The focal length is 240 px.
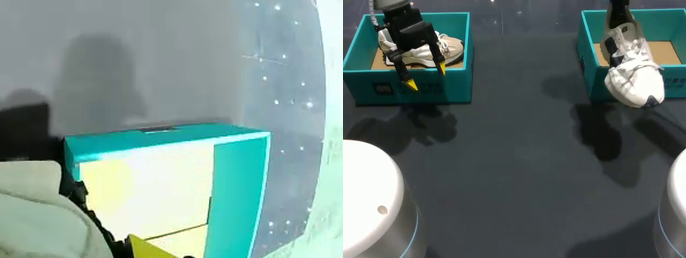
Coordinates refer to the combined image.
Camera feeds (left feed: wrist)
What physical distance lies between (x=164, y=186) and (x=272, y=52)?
0.413 meters

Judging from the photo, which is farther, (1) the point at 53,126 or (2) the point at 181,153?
(2) the point at 181,153

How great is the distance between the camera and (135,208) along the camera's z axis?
42.5 cm

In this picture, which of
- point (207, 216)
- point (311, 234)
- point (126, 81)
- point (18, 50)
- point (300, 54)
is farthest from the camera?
point (311, 234)

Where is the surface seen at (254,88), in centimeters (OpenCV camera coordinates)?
(19.3, -9.2, 53.3)

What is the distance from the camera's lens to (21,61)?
1.026 feet

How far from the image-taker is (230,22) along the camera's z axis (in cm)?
48.6

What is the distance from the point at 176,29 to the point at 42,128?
0.291m

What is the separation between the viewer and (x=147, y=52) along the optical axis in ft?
1.335

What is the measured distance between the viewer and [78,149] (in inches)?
10.46

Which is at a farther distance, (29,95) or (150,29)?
(150,29)

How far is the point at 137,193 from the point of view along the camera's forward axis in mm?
423

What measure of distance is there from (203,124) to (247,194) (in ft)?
0.500

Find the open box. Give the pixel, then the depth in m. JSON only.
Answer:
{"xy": [197, 183], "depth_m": 0.477}

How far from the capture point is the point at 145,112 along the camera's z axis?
1.369 feet

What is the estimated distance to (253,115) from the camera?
1.772 feet

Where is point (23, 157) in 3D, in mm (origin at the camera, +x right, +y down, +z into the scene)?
(-228, 43, 329)

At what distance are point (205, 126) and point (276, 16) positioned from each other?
15.32 inches
